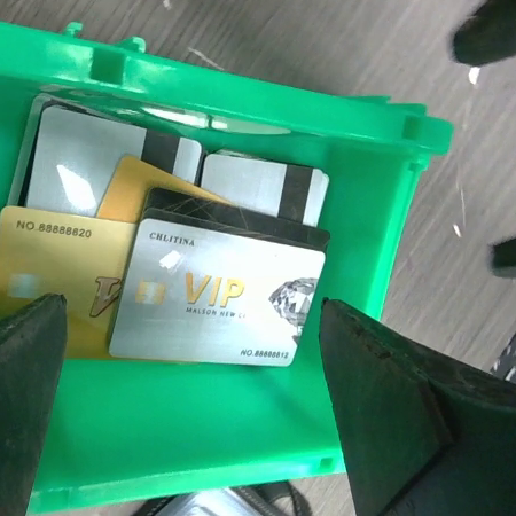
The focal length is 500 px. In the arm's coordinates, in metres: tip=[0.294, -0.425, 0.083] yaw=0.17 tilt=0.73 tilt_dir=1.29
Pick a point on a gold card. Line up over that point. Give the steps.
Gold card: at (59, 251)
Where the gripper would land: (155, 270)
Offset right in the image ≈ -0.034 m
Offset up in the image ≈ 0.010 m
Image right, in the arm's axes = (cos(yaw), sin(yaw)) = (cos(0.17), sin(0.17)) = (0.986, 0.169)
Image up, in the arm's axes = (-sin(yaw), cos(yaw)) = (-0.169, 0.986)
Move = offset right * image right + offset up * image up = -0.034 * (0.986, 0.169) + 0.010 * (-0.169, 0.986) = (-0.035, 0.004) m
New position = tip + move = (0.294, -0.425) + (-0.035, 0.004) = (0.259, -0.421) m
Length of the move = sqrt((-0.035)^2 + 0.004^2) = 0.035 m
Lined up to begin with (within 0.02 m)? 0.035 >= 0.02, so no
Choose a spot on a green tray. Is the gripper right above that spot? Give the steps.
Green tray: at (167, 429)
Where the gripper would land: (155, 270)
Offset right in the image ≈ -0.006 m (as if seen from straight overhead; perspective puts the point's pixel right of the landing spot)
Offset up in the image ≈ -0.046 m
Image right, in the arm's axes = (cos(yaw), sin(yaw)) = (cos(0.17), sin(0.17)) = (0.986, 0.169)
Image up, in the arm's axes = (-sin(yaw), cos(yaw)) = (-0.169, 0.986)
Move = offset right * image right + offset up * image up = -0.006 * (0.986, 0.169) + (-0.046) * (-0.169, 0.986) = (0.002, -0.046) m
New position = tip + move = (0.294, -0.425) + (0.002, -0.046) = (0.296, -0.471) m
Length of the move = sqrt(0.002^2 + (-0.046)^2) = 0.046 m
Lined up (within 0.02 m)? 0.046 >= 0.02, so no
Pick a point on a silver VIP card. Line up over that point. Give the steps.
Silver VIP card: at (218, 287)
Where the gripper would land: (155, 270)
Offset right in the image ≈ 0.027 m
Offset up in the image ≈ -0.011 m
Image right, in the arm's axes = (cos(yaw), sin(yaw)) = (cos(0.17), sin(0.17)) = (0.986, 0.169)
Image up, in the arm's axes = (-sin(yaw), cos(yaw)) = (-0.169, 0.986)
Move = offset right * image right + offset up * image up = 0.027 * (0.986, 0.169) + (-0.011) * (-0.169, 0.986) = (0.028, -0.006) m
New position = tip + move = (0.294, -0.425) + (0.028, -0.006) = (0.322, -0.431) m
Length of the move = sqrt(0.028^2 + (-0.006)^2) = 0.029 m
Lined up to begin with (within 0.02 m)? 0.029 >= 0.02, so no
